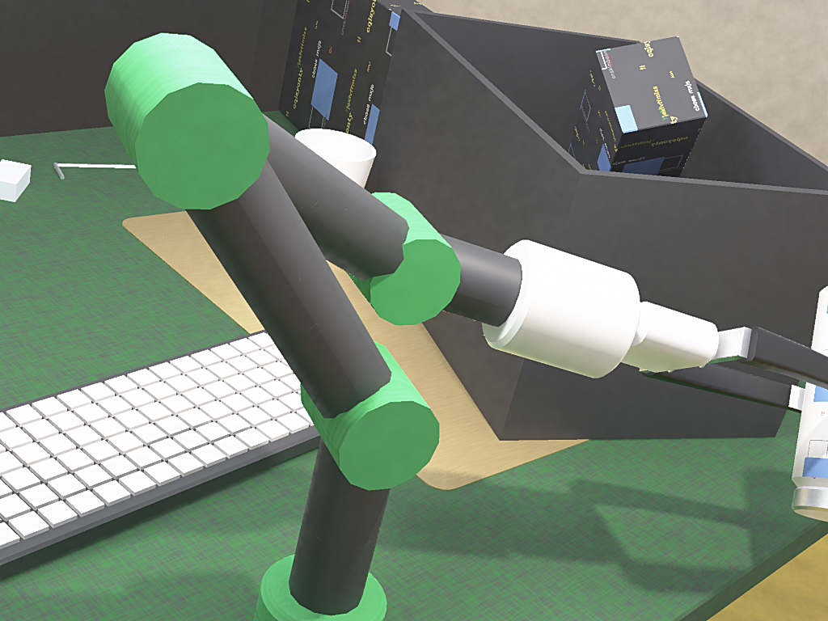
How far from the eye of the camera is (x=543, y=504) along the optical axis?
2.801 feet

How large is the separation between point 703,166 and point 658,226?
0.881 ft

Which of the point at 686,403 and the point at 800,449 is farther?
the point at 686,403

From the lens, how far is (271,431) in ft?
2.709

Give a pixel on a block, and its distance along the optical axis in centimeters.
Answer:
[13,179], 108.8 centimeters

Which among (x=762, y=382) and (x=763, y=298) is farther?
(x=763, y=298)

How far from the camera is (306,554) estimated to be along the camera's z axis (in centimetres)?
64.3

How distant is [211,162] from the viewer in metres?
0.479

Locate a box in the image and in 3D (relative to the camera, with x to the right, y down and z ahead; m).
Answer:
(639,111), at (0.171, -0.152, 0.918)

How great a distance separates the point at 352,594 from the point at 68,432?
23.7cm

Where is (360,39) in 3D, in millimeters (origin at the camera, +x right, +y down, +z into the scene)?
(-57, -287, 1276)

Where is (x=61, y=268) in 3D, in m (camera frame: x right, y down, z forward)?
(-0.293, -0.035, 1.001)

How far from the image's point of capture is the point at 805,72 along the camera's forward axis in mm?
3840

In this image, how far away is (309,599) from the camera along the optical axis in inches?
25.63

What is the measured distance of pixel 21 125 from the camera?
1.370 m

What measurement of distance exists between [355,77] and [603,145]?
0.403 meters

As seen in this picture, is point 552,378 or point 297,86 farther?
point 297,86

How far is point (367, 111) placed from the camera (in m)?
1.268

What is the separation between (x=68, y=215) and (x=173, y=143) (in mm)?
659
